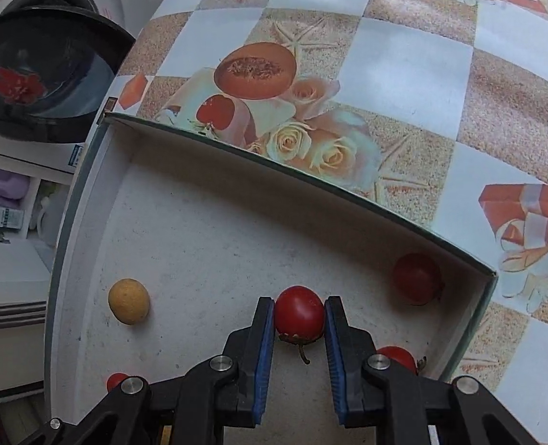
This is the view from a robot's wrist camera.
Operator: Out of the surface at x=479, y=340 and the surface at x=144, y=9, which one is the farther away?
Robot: surface at x=144, y=9
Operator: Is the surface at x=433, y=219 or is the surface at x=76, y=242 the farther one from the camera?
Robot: surface at x=76, y=242
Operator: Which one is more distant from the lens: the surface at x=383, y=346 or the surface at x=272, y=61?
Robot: surface at x=272, y=61
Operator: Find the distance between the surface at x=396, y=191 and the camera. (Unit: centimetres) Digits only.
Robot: 12.4
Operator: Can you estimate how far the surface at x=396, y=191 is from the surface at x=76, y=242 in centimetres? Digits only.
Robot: 19.2
